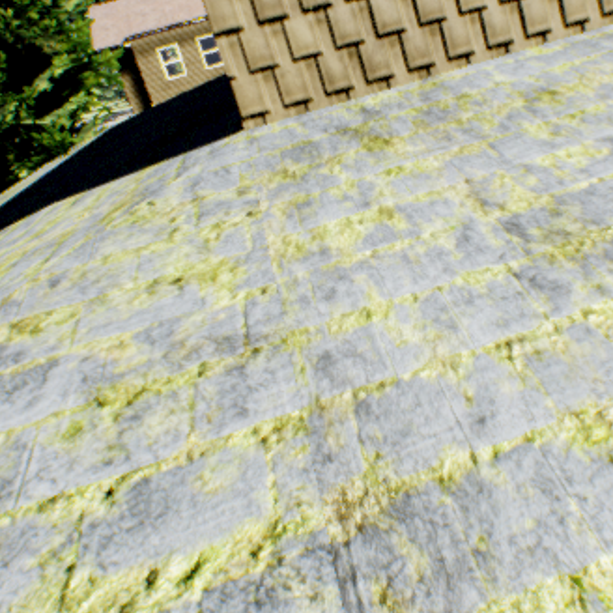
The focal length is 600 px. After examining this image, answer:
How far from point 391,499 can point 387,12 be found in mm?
3461

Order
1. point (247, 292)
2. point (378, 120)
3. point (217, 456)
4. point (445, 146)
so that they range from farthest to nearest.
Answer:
point (378, 120) → point (445, 146) → point (247, 292) → point (217, 456)

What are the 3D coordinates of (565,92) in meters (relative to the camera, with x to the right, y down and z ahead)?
(1.60, -1.32, 3.40)

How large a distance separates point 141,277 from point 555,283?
191 cm

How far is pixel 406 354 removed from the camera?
2.10m

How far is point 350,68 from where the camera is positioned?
410cm

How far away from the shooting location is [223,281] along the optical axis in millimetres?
2778

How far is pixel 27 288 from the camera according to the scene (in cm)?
321

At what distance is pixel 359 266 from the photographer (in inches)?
101

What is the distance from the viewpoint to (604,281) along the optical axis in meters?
2.09

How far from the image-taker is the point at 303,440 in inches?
76.9

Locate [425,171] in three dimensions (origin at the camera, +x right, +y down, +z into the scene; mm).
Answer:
(640, -731, 3081)

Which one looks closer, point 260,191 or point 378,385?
point 378,385

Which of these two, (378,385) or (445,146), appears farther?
(445,146)

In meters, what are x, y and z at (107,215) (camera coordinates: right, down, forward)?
(-1.24, -0.60, 3.89)

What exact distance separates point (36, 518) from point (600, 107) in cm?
323

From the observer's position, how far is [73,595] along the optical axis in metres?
1.79

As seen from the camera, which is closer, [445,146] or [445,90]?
[445,146]

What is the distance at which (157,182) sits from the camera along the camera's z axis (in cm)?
411

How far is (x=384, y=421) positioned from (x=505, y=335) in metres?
0.52

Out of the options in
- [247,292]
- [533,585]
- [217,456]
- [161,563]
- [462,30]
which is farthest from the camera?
[462,30]

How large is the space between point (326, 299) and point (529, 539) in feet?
3.97

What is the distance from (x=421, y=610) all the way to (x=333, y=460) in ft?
1.61
